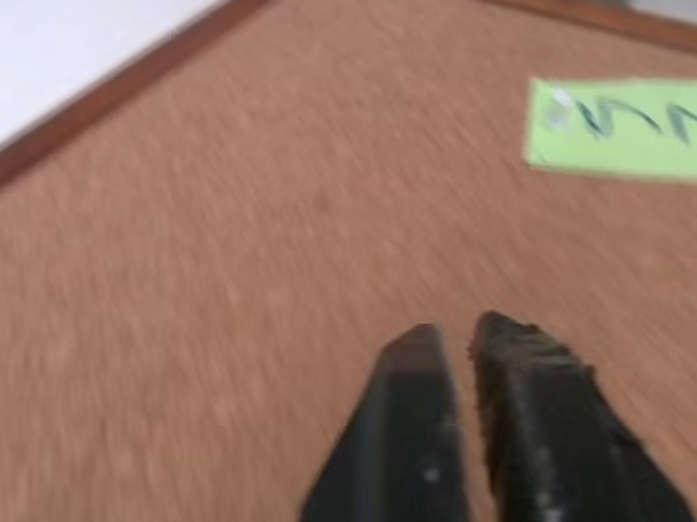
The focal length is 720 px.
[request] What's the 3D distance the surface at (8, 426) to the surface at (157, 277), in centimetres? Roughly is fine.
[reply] 6
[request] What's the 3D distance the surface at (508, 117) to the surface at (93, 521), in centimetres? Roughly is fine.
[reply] 18
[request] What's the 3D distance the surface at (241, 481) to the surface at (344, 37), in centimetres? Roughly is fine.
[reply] 20
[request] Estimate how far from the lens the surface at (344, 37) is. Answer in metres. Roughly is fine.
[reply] 0.30
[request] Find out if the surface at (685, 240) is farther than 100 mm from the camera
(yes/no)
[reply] Yes
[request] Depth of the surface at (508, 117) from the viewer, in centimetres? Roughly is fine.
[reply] 25
